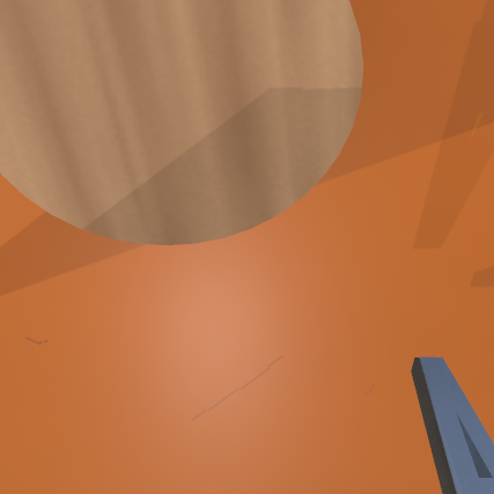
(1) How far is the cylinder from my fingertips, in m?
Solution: 0.065m, roughly.
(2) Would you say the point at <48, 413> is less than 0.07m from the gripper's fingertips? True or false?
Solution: true
